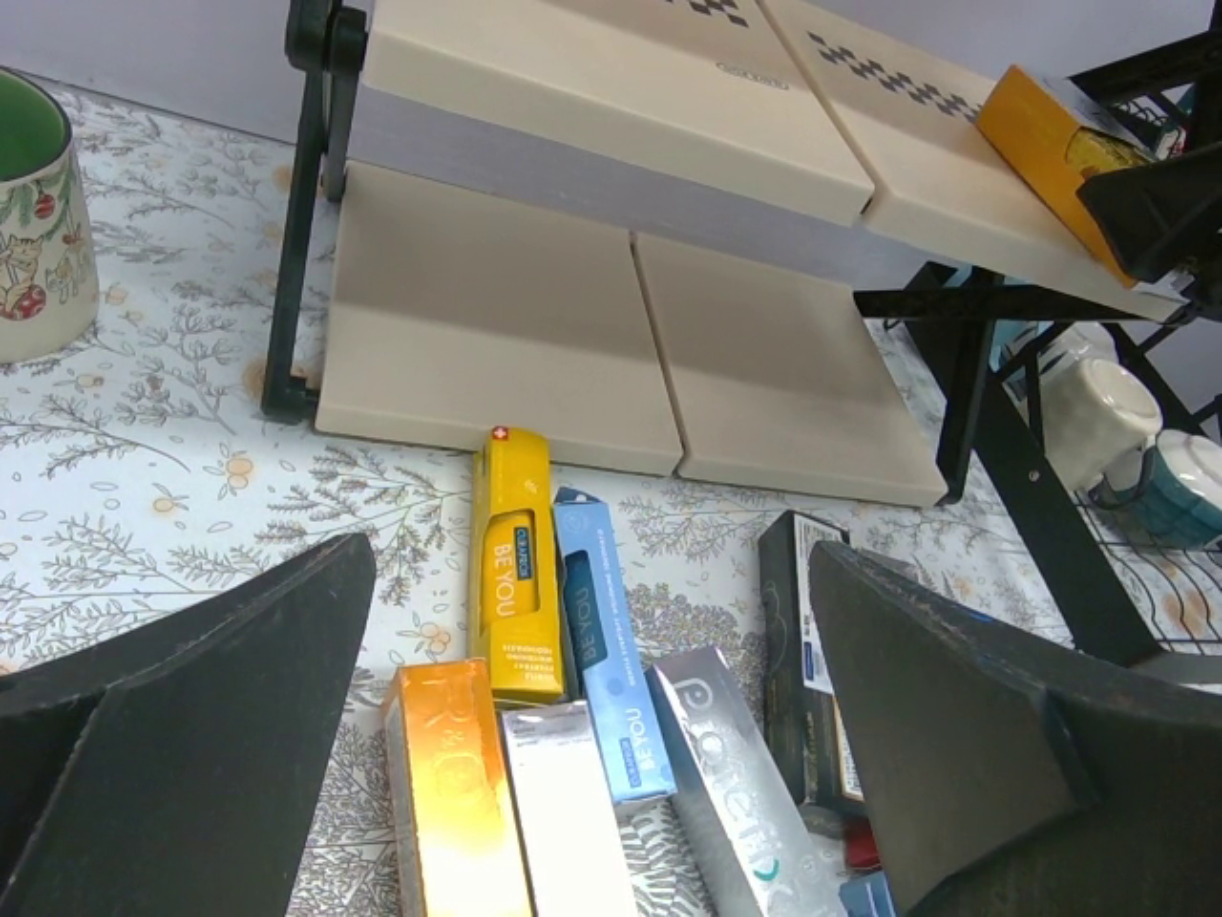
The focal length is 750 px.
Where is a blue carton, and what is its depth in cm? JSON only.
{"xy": [634, 759], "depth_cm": 34.6}
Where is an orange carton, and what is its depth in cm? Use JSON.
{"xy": [455, 826], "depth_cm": 29.3}
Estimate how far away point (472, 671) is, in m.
0.333
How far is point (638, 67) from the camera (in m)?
0.336
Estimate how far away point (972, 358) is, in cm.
59.1
